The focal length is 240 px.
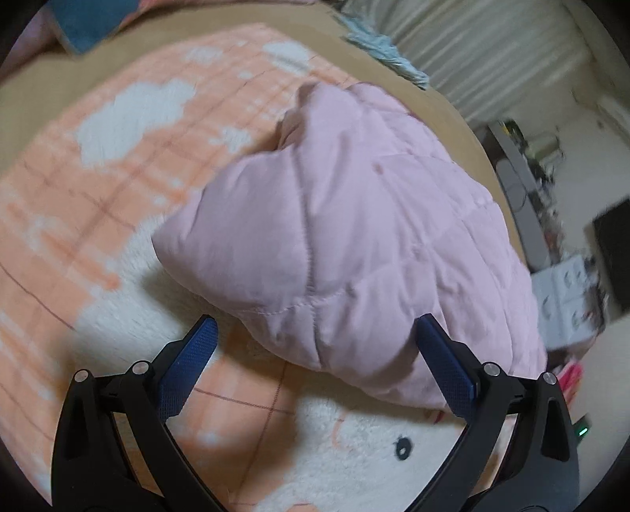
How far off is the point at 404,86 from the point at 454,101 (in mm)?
1997

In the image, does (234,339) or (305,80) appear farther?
(305,80)

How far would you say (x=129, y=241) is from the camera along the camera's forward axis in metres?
0.121

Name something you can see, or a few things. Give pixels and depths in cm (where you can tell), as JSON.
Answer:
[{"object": "orange-and-white fleece blanket", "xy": [98, 189]}, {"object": "pink quilted garment", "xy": [355, 221]}, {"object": "light-blue cloth", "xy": [379, 47], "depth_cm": 63.1}]

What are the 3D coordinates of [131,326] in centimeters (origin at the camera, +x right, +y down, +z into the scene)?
(-10.4, 4.1, 10.6)

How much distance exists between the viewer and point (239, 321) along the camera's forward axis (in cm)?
14.3

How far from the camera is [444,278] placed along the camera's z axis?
0.400ft

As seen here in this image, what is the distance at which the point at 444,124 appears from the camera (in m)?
0.699

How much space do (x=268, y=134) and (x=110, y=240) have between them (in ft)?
0.578

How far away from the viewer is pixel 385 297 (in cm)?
10.6

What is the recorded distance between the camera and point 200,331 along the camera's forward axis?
0.092 meters

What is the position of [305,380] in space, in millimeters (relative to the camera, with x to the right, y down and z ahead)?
(-6, 83, 147)

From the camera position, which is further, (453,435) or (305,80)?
(305,80)

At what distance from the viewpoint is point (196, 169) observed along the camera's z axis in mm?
166

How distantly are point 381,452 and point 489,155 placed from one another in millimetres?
2937

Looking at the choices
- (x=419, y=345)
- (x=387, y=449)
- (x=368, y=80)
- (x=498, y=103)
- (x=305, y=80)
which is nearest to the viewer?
(x=419, y=345)

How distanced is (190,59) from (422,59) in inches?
97.61

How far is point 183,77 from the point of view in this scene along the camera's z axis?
19.2 centimetres
